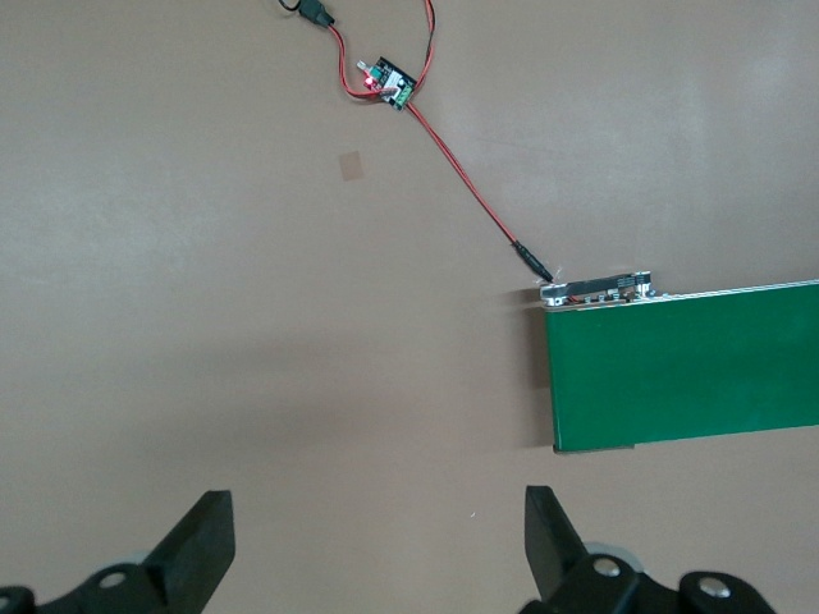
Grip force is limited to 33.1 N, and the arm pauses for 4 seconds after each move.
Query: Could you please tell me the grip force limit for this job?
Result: It is 33.1 N.
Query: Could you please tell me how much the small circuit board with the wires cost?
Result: I'm sorry, but the photo can't show what the board cost.
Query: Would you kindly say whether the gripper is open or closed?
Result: The gripper is open, with its two jaws well apart.
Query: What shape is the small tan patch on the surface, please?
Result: Roughly rectangular.
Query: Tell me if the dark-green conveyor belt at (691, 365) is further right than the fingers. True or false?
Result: True
